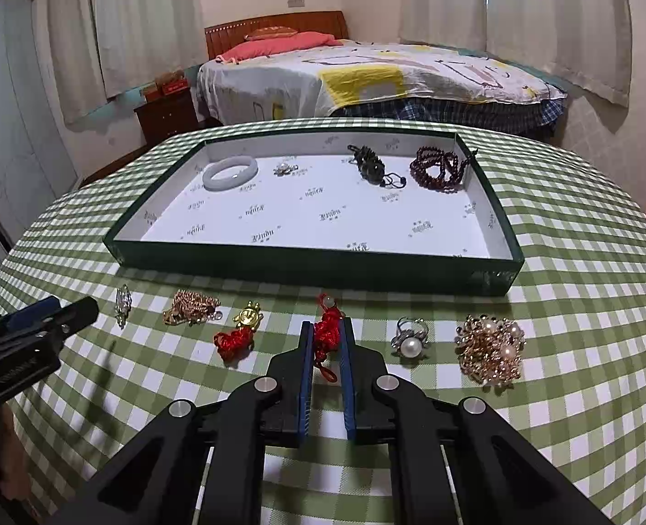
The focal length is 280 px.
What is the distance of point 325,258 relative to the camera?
163 millimetres

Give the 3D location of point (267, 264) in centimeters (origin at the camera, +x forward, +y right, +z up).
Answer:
(17.7, -3.6, -0.1)

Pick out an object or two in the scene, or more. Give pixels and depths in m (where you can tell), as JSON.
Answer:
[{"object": "bed", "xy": [369, 77], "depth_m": 0.517}, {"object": "checked tablecloth", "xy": [574, 237]}, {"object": "wooden headboard", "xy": [315, 24], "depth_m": 1.992}]

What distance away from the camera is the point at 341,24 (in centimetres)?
208.3

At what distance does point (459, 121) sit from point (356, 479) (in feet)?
2.917

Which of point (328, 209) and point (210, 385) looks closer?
point (210, 385)

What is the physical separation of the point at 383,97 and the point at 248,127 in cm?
31.1

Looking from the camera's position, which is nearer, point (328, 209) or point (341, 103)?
point (328, 209)

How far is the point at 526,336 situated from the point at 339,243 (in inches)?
5.98

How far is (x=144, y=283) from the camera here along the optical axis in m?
0.206

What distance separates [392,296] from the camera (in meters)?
0.176

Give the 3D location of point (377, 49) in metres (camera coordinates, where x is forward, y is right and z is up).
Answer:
(1.157, 0.284, 1.135)

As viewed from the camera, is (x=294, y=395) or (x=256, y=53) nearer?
(x=294, y=395)

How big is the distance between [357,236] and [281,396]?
0.522 ft

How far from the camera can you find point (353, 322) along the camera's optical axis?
0.544 ft

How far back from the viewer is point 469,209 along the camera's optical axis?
0.229 metres

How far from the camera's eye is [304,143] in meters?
0.324

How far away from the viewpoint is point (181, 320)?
178 millimetres
